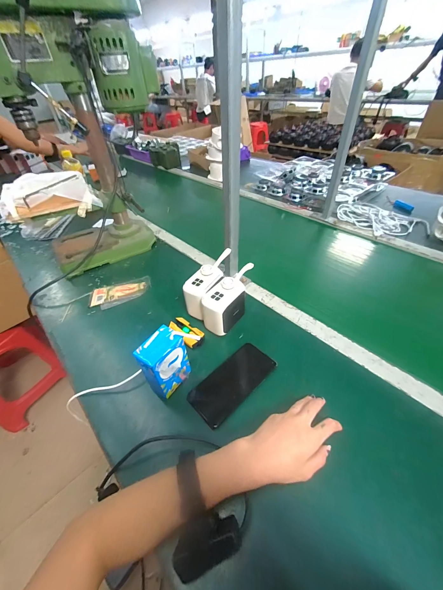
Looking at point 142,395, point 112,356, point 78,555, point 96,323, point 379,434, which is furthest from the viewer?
point 96,323

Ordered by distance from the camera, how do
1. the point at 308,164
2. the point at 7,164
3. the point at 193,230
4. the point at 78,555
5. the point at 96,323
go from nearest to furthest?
the point at 78,555 → the point at 96,323 → the point at 193,230 → the point at 308,164 → the point at 7,164

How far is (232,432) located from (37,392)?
4.207 feet

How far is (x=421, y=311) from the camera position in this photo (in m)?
0.821

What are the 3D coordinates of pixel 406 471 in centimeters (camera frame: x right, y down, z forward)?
(24.2, 23.2, 31.7)

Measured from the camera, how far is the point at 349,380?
1.353ft

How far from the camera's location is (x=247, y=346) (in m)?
0.467

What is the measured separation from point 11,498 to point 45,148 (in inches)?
61.40

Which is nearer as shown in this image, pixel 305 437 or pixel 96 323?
pixel 305 437

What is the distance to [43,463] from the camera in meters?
1.027

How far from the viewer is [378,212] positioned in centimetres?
82.3

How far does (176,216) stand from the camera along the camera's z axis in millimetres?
957

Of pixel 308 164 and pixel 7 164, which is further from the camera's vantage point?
pixel 7 164

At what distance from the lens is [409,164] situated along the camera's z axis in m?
1.445

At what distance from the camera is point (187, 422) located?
1.231 feet

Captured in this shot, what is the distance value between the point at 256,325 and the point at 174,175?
1.277 m

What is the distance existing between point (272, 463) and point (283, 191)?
0.985 m

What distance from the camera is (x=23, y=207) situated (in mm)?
560

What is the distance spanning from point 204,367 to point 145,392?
0.356 feet

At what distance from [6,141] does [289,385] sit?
1.837m

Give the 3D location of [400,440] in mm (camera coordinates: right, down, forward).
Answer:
(251, 205, 339)

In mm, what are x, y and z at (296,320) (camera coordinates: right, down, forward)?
(159, 54, 515)

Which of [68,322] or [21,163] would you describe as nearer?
[68,322]
